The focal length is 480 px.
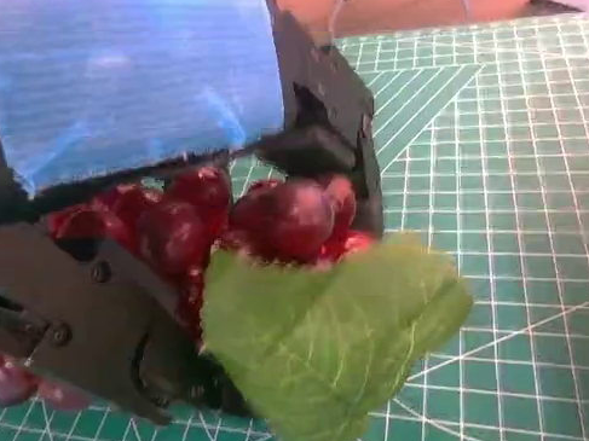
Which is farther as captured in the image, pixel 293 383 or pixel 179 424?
pixel 179 424

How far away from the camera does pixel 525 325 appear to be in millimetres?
136

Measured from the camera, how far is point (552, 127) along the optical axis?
19.4 centimetres

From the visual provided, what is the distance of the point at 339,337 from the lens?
9.0 centimetres

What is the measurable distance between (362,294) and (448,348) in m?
0.059

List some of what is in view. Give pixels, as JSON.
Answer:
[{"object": "grapes", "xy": [201, 226]}]

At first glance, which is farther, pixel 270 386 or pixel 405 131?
pixel 405 131

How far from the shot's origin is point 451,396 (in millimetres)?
126

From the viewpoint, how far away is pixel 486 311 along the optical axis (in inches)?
5.60

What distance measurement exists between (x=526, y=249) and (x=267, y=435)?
0.330ft

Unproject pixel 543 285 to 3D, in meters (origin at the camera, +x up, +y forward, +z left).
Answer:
(-0.020, 0.145, -0.076)

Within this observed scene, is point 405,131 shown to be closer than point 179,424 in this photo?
No

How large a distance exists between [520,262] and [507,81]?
0.354ft

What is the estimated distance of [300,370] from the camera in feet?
0.295

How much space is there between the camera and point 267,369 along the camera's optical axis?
3.57 inches

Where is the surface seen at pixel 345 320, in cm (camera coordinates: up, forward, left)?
(-1.9, 9.1, -1.0)

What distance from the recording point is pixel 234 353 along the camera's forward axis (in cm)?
9.1
